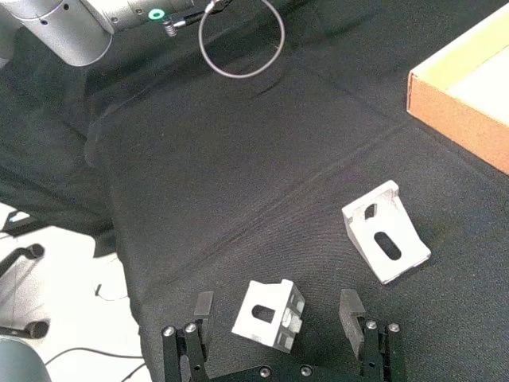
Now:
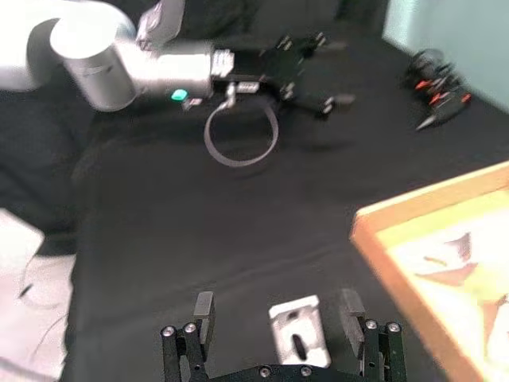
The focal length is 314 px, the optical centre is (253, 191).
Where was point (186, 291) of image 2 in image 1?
[238, 228]
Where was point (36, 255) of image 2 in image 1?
[94, 258]
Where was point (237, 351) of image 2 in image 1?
[315, 272]
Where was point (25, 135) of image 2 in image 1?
[37, 147]
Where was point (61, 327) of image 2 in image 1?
hidden
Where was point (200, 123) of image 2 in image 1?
[197, 54]
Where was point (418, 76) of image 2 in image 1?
out of view
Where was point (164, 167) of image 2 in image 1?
[171, 114]
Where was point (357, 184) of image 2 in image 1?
[395, 53]
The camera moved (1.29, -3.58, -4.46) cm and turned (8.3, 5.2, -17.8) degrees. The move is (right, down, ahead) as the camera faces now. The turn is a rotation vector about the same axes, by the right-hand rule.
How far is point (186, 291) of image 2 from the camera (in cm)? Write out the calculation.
Same point in image 1: (238, 228)
Lens distortion: small
With the camera's turn undone = (238, 228) rotated by (-8.3, -5.2, 17.8) degrees = (191, 264)
Shift in y = 264 - 291 = -27 px
Pixels from centre = 264 - 191 = 73 px
Depth = (focal length × move down - pixels from centre × move ahead) / shift = (314 × (-3.58) - 73 × (-4.46)) / (-27) = (-1124.12 - (-325.58)) / (-27) = -798.54 / (-27) = 29.6 cm
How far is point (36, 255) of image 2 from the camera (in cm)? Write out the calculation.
Same point in image 1: (94, 258)
Lens distortion: small
With the camera's turn undone = (94, 258) rotated by (-8.3, -5.2, 17.8) degrees = (29, 250)
Shift in x = 29 - 36 = -7 px, too small to triangulate
Depth ≈ 118.5 cm
